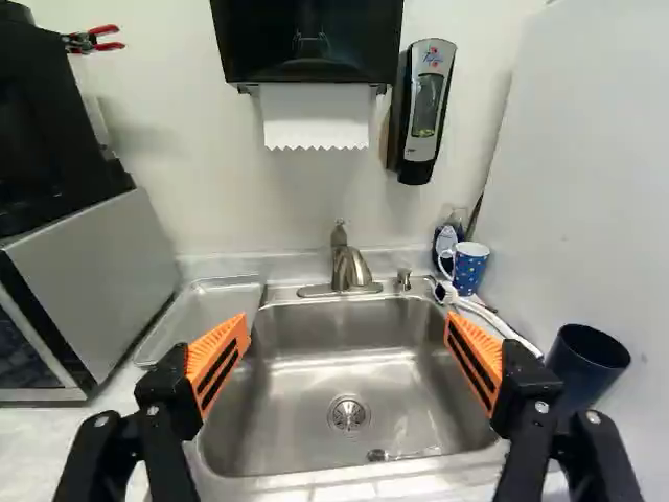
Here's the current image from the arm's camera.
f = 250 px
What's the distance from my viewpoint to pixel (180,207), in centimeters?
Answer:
69.7
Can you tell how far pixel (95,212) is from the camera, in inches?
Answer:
18.5
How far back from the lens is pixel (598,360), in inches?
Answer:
14.9
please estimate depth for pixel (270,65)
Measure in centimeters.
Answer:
39.8
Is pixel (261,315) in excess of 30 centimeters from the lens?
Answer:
Yes
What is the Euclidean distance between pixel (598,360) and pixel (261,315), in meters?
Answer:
0.698
